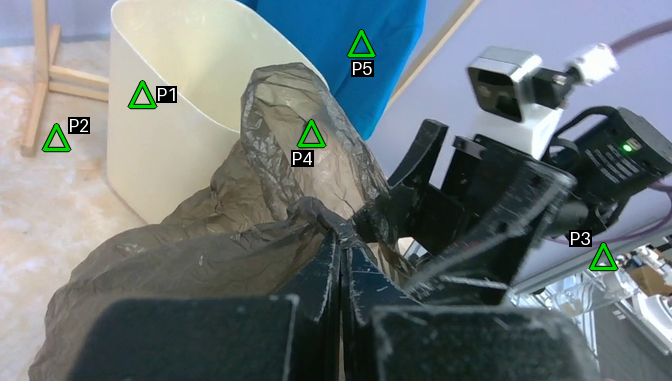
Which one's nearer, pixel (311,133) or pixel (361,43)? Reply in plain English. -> Pixel (311,133), I think.
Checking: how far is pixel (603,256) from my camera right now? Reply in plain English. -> Depth: 28.3 inches.
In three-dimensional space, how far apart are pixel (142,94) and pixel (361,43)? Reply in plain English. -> The distance is about 11.2 inches.
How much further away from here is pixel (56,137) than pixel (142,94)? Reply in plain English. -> by 6.2 inches
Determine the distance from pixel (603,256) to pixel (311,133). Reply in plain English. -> It's about 30.6 inches.
